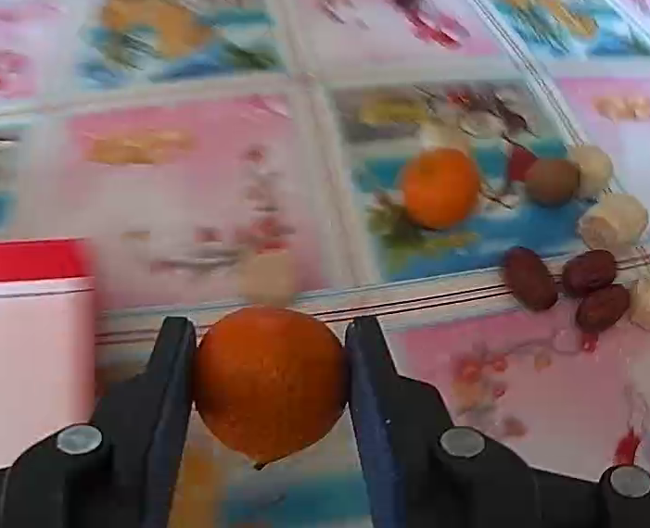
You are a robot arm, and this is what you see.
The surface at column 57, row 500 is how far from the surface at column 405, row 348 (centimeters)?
15.9 cm
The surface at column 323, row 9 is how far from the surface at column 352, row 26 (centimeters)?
2.8 cm
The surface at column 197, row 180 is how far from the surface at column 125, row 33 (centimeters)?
14.1 cm
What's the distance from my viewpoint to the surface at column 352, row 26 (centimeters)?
33.3 cm
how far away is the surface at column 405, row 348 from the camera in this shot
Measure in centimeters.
20.9 cm
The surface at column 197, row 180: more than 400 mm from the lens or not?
no
